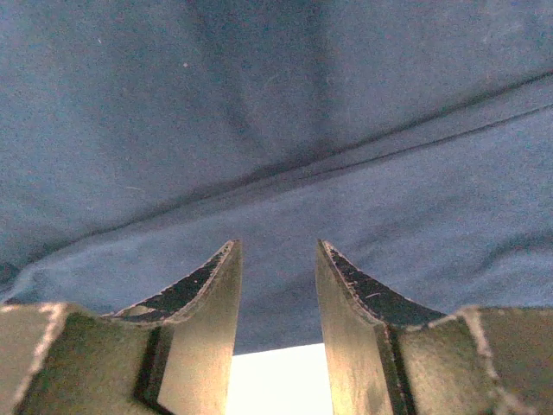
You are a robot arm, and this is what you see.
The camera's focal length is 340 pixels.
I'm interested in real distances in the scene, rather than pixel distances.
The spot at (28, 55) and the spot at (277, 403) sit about 29.1 cm from each other.
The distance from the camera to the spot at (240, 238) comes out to 20.7 cm.
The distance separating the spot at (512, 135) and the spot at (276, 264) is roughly 14.1 cm.
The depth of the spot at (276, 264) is 21.1 cm.
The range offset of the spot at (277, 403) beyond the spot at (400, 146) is 10.5 cm.
